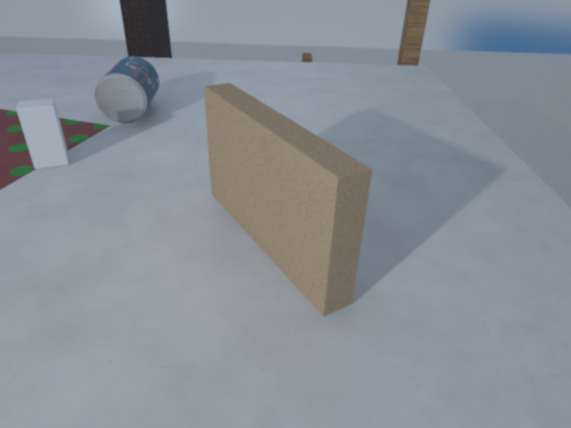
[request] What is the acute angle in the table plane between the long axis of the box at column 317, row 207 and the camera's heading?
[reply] 33 degrees
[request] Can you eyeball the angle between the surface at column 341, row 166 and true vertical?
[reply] 90 degrees
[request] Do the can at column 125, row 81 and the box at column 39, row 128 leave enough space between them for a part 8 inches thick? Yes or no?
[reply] No
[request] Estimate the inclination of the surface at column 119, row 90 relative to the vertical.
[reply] 0 degrees
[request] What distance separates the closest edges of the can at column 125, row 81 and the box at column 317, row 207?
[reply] 9 inches
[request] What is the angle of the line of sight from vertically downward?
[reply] 57 degrees
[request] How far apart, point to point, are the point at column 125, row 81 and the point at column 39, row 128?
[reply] 6 inches
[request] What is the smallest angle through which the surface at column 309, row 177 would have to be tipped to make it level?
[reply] 90 degrees
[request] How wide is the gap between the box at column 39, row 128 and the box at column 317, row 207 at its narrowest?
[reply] 8 inches
